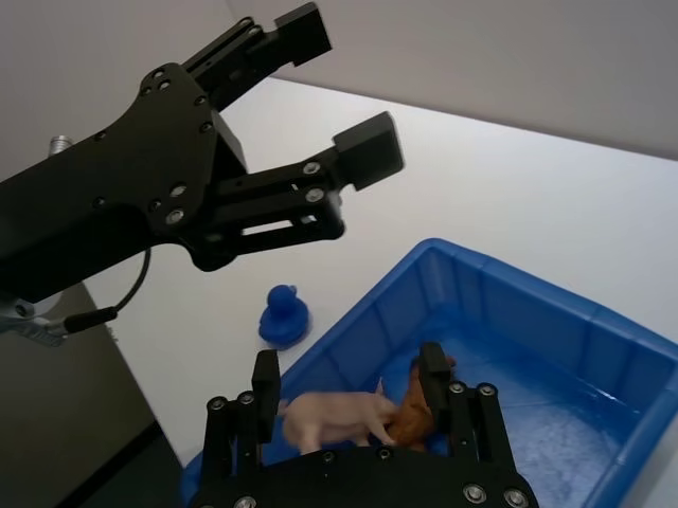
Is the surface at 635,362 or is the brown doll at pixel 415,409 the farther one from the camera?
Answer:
brown doll at pixel 415,409
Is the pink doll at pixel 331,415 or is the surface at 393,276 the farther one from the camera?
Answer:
surface at 393,276
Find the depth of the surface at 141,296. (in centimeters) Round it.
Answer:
50
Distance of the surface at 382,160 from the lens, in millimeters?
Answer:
127
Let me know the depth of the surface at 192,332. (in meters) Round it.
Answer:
0.44
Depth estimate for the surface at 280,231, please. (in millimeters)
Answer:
130
